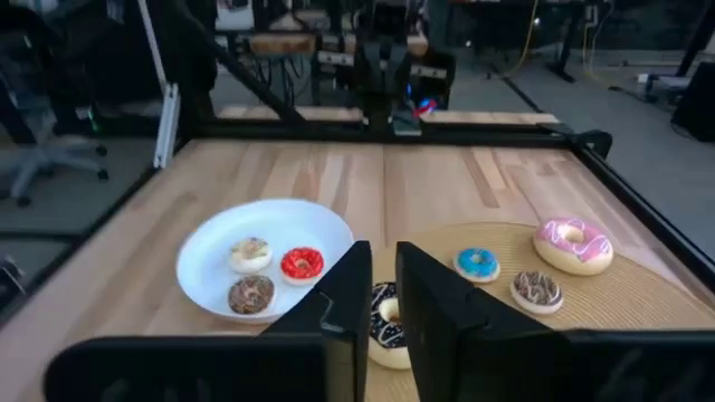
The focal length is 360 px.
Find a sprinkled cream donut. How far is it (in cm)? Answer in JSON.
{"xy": [388, 353], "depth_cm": 30.6}
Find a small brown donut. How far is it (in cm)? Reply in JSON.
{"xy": [251, 294], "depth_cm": 36.2}
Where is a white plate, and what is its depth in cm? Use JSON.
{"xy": [294, 223], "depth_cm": 47.9}
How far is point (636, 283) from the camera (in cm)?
39.6
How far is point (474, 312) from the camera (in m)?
0.065
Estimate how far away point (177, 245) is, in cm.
45.2
